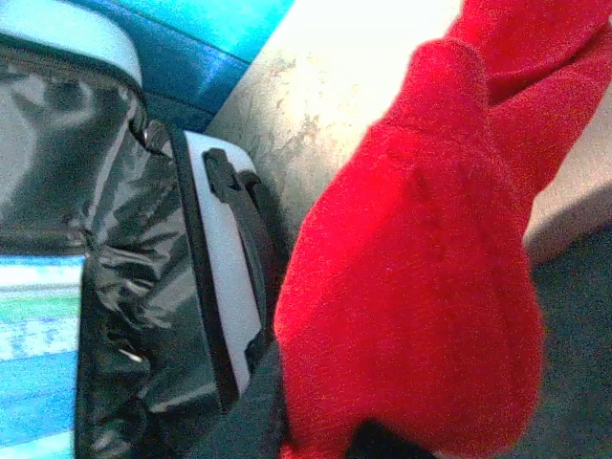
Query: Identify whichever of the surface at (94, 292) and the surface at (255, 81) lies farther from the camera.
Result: The surface at (94, 292).
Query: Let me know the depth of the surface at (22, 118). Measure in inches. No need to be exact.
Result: Roughly 14 inches.
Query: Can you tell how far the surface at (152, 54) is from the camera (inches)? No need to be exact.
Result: Roughly 16 inches.
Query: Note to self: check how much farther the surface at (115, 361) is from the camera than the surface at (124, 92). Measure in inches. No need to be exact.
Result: Roughly 7 inches.
